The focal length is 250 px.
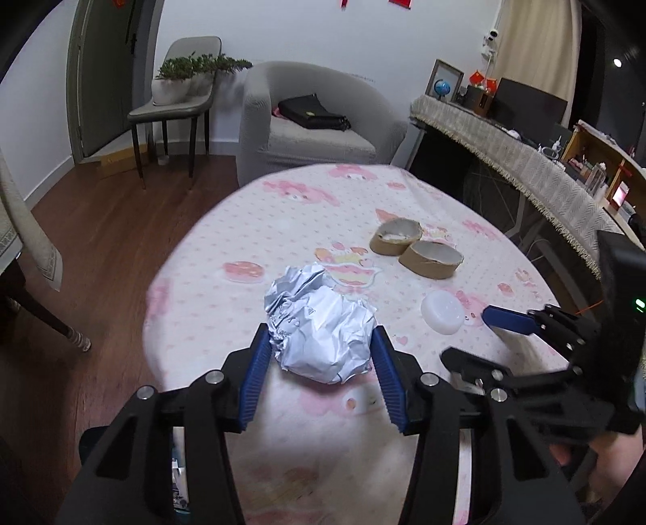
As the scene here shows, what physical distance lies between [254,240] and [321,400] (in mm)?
133

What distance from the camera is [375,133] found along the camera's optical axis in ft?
3.302

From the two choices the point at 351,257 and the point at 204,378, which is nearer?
the point at 204,378

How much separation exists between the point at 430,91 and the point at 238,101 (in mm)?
1253

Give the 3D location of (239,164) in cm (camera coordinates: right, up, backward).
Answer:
(-35.3, 44.5, -97.1)

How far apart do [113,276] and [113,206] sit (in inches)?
20.19

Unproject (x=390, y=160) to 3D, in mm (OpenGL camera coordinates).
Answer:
(320, 497, -1042)

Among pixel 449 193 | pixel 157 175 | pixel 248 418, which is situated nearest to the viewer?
pixel 248 418

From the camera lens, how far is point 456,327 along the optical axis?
0.177 meters

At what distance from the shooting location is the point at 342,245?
0.219 metres

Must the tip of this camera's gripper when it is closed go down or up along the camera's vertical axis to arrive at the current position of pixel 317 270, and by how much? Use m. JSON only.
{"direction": "up", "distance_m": 0.033}

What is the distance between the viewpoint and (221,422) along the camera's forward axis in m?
0.060

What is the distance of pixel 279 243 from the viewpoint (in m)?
0.203

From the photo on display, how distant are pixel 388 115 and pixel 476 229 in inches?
34.38

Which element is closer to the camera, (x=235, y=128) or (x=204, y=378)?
(x=204, y=378)

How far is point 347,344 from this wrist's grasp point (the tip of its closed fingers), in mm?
27

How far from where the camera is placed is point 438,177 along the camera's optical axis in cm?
145.3

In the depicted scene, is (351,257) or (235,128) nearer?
(351,257)

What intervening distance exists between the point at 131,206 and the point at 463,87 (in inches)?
85.97

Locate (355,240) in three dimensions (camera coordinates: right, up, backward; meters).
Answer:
(0.032, 0.025, -0.228)

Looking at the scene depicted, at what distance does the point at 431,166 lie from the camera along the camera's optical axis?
4.593 ft

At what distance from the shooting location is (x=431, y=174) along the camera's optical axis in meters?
1.440

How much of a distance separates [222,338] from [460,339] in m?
0.177

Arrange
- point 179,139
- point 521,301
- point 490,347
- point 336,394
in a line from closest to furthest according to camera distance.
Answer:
point 336,394
point 490,347
point 521,301
point 179,139

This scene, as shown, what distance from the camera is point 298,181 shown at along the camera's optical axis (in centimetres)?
28.1

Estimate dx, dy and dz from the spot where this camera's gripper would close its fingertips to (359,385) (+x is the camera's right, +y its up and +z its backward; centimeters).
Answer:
(2.3, -3.5, -0.3)

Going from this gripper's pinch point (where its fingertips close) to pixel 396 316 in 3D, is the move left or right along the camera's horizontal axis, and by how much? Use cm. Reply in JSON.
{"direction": "right", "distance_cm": 5.6}
